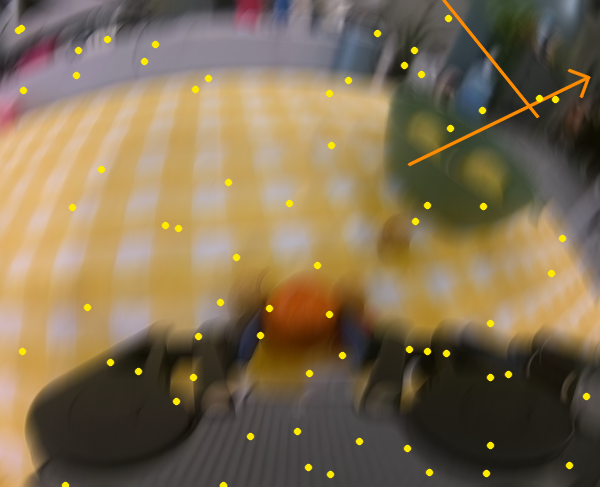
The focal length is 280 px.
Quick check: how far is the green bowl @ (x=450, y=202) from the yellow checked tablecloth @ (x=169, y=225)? ~9.4 inches
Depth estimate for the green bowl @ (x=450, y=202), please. ~8.6 inches
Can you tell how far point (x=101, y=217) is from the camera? ~7.8 inches
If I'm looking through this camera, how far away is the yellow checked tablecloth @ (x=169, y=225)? ~8.2 inches
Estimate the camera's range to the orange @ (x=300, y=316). ~5.4 inches
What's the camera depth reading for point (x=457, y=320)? ~8.0 inches
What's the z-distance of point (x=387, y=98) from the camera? ~17.6 inches
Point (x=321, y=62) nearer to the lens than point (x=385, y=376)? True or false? False
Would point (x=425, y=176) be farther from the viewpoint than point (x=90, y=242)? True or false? True
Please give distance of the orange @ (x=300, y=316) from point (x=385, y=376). ~2.9 inches
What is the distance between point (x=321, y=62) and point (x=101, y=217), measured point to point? ~65.0 inches
